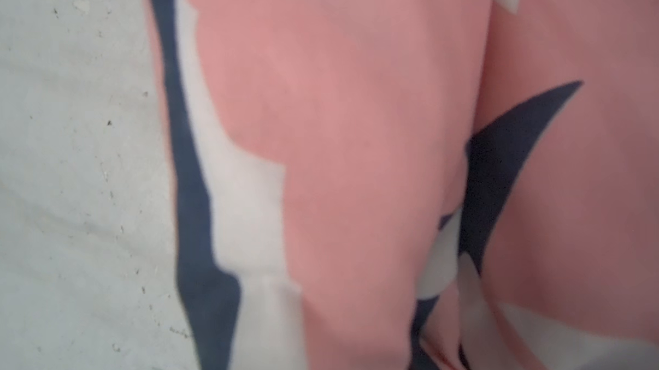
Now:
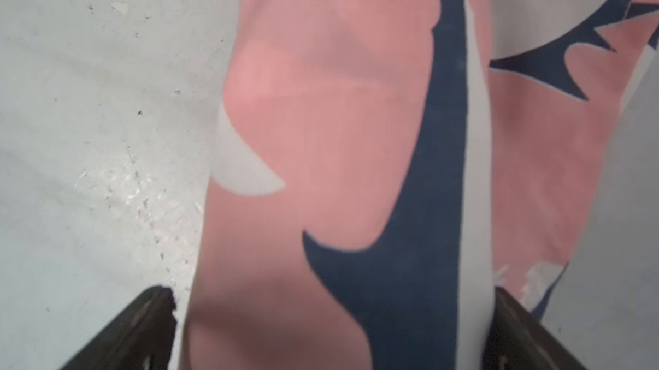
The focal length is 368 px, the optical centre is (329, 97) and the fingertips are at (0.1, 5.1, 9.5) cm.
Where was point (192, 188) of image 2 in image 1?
[167, 206]
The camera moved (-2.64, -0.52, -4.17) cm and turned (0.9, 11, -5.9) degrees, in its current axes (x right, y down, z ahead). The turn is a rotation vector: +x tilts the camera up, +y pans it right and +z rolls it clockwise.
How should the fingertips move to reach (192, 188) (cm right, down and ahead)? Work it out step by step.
In image 1: (167, 206)
Lens distortion: small
Without the rotation = (167, 206) rotated by (-0.9, -11, 5.9) degrees = (60, 202)
Parallax in x = 60 - 192 = -132 px
Pixels from centre = 60 - 329 = -269 px
Depth = (focal length * move right - pixels from centre * move ahead) / parallax = (368 * (-2.64) - (-269) * (-4.17)) / (-132) = (-971.52 - 1121.73) / (-132) = -2093.25 / (-132) = 15.9 cm
Right of the camera ≈ -5.9 cm
Down from the camera ≈ 3.6 cm
From the fingertips = (right, down, depth) - fingertips = (-5.9, 3.6, 15.9) - (0.1, 5.1, 9.5) = (-6.0, -1.5, 6.4) cm
Between the fingers? no
